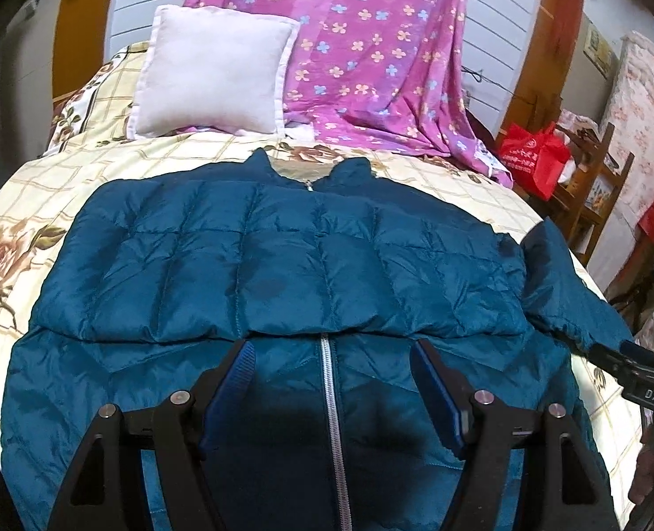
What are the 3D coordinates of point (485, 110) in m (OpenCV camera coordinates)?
(0.729, -0.724, 0.955)

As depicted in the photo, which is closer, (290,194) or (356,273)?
(356,273)

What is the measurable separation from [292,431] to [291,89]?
0.88 metres

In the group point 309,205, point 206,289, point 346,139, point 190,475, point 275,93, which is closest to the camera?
point 190,475

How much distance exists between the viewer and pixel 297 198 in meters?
0.27

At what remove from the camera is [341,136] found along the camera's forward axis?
756mm

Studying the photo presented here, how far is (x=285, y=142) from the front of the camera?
540 millimetres

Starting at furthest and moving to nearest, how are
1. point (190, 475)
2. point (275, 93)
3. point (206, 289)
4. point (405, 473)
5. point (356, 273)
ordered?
point (275, 93) → point (356, 273) → point (206, 289) → point (405, 473) → point (190, 475)

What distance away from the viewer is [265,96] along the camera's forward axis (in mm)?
589

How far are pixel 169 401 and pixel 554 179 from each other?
1328 mm

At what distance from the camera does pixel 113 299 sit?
0.15 m

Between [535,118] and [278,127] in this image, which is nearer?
[278,127]

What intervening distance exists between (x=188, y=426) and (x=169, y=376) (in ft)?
0.35

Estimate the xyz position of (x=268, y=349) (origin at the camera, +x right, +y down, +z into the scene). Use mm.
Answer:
(-40, 56, 175)

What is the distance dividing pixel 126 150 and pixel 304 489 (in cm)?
64.0

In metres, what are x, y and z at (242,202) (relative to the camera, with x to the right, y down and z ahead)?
(-0.084, -0.062, 0.256)

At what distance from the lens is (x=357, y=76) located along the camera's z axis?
738mm

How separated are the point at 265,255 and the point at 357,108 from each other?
786 millimetres

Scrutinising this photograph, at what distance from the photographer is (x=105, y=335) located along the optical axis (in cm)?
14.3

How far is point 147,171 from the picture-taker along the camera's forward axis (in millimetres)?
368

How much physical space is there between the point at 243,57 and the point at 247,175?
45.6 centimetres

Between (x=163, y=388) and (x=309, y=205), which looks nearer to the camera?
(x=163, y=388)

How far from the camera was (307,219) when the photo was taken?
25.1 centimetres
